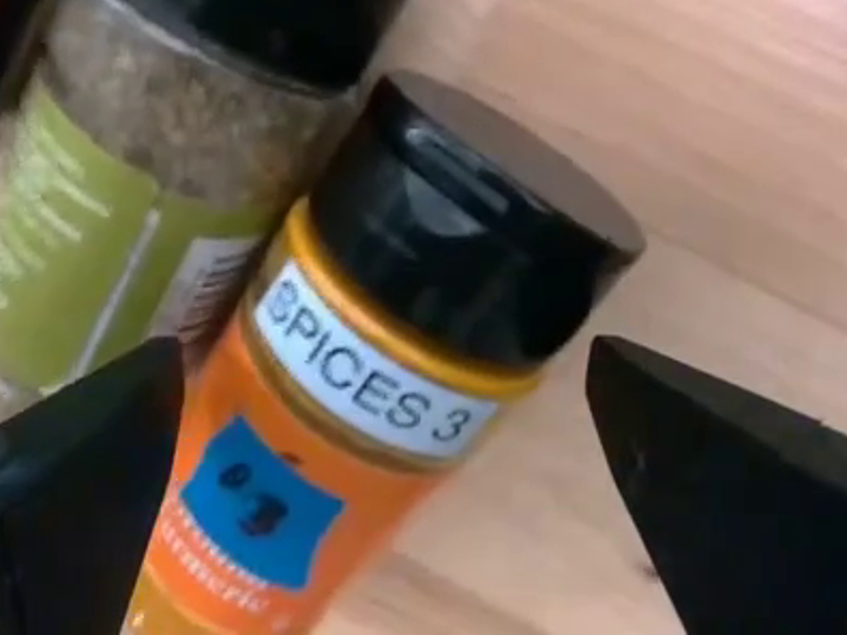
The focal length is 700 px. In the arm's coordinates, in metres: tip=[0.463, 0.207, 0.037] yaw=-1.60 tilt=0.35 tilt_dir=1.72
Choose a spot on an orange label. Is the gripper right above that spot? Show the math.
Orange label: pixel (281, 509)
Spot straight below the gripper: (396, 369)
Gap right in the picture ≈ -0.013 m
Gap up in the picture ≈ -0.019 m
Picture right, in the arm's axes = (cos(yaw), sin(yaw)) = (cos(-1.60), sin(-1.60)) = (-0.029, -1.000)
Picture up, in the arm's axes = (-sin(yaw), cos(yaw)) = (1.000, -0.029)
Move = gap right × picture right + gap up × picture up = -0.013 × (-0.029, -1.000) + (-0.019) × (1.000, -0.029) = (-0.019, 0.014) m
Target = tip + move = (0.463, 0.207) + (-0.019, 0.014) = (0.444, 0.221) m
Length of the move = √((-0.019)² + 0.014²) = 0.024 m
Lined up (within 0.02 m)? 0.024 ≥ 0.02, so no
